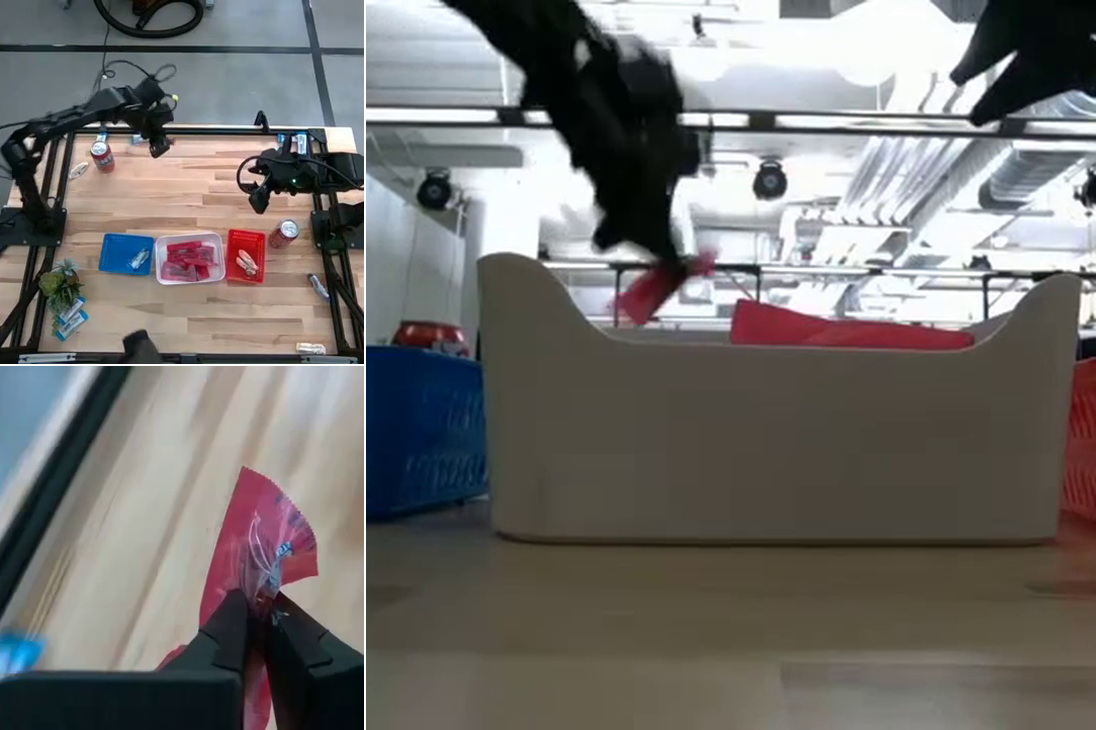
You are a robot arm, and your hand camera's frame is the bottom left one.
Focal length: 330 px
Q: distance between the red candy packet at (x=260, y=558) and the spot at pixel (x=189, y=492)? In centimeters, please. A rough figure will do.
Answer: 20 cm
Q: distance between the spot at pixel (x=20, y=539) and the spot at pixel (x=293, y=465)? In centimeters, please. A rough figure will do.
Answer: 24 cm
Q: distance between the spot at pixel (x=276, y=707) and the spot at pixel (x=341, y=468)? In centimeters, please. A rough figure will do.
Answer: 29 cm
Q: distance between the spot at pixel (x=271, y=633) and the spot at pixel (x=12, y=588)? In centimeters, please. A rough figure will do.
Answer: 24 cm
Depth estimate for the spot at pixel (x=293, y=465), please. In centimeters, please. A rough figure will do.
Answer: 31 cm
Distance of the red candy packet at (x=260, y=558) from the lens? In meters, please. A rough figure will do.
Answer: 0.10 m
